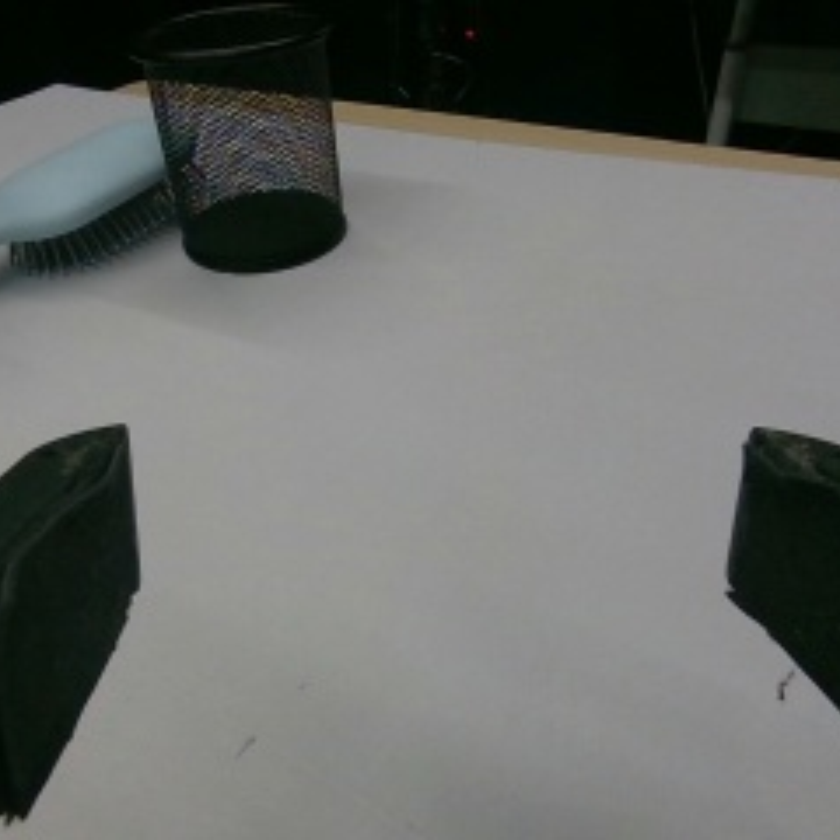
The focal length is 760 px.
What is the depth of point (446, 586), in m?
0.208
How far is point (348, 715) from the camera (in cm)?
18.1
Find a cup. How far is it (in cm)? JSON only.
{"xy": [229, 61], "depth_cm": 29.5}
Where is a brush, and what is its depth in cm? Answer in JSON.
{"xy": [71, 211], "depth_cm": 35.1}
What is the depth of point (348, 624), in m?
0.201
